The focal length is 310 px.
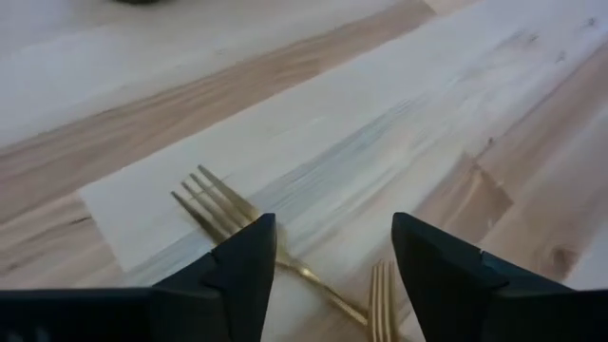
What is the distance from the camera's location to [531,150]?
201mm

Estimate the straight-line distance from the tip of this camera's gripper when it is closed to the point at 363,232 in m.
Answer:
0.047

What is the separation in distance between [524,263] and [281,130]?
149mm

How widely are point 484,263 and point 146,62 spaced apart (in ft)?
0.592

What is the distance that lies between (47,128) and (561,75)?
34.5 centimetres

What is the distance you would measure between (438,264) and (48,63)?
19.8 centimetres

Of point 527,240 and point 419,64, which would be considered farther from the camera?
point 419,64

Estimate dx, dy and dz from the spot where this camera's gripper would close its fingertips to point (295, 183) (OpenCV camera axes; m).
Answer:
(-0.016, -0.014, 0.046)

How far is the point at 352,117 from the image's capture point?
0.181 meters

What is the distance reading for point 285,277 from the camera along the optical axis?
13.5cm

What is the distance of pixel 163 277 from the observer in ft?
0.409

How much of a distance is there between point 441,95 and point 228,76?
0.452 ft

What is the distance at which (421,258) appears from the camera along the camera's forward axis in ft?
0.277

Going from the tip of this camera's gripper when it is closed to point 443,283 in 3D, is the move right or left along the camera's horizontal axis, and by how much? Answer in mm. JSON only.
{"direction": "right", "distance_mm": 23}

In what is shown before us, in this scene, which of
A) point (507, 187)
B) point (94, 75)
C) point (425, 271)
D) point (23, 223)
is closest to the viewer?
point (425, 271)

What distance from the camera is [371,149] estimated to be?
174mm

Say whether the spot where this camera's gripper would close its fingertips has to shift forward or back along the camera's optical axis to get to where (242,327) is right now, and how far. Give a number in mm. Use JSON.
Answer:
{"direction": "back", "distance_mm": 41}

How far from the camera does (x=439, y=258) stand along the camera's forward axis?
75mm

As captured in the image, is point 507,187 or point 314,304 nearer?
point 314,304

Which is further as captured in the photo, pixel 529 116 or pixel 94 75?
pixel 529 116

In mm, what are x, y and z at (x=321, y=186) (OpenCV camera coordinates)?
(7, 6, 157)

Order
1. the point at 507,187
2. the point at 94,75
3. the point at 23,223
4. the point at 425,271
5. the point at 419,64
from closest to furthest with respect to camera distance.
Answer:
the point at 425,271 < the point at 23,223 < the point at 94,75 < the point at 507,187 < the point at 419,64

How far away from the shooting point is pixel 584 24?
11.25 inches

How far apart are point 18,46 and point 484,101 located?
27.5 cm

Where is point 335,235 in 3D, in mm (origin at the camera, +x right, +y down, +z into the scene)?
(14, 29, 148)

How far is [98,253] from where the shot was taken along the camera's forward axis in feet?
0.405

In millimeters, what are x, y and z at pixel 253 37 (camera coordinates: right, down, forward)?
(-34, -85, 192)
